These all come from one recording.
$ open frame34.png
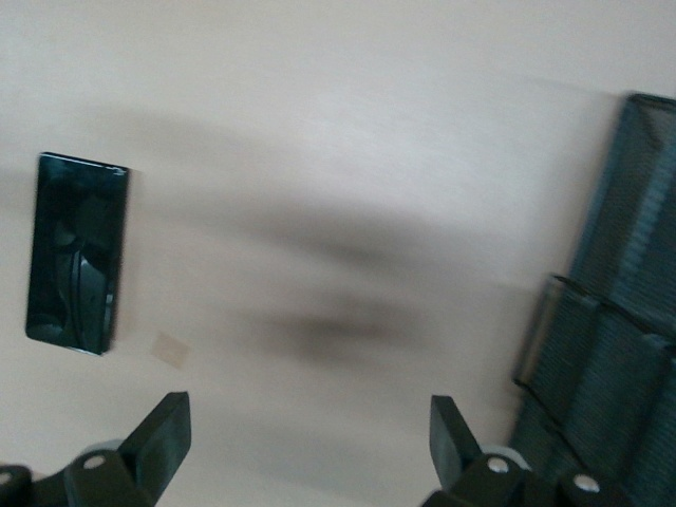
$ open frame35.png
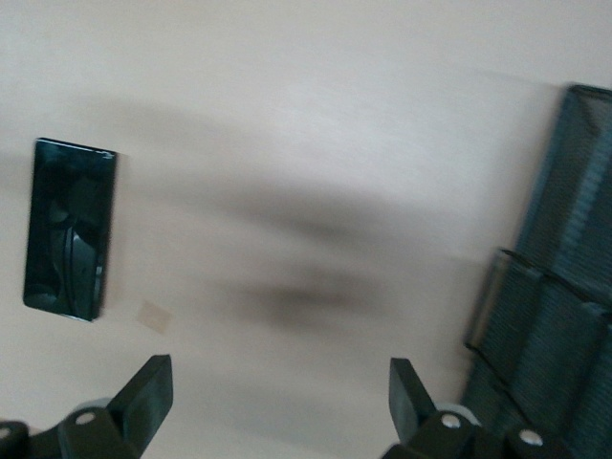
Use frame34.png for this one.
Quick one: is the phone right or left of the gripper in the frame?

left

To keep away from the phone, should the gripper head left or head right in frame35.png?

right

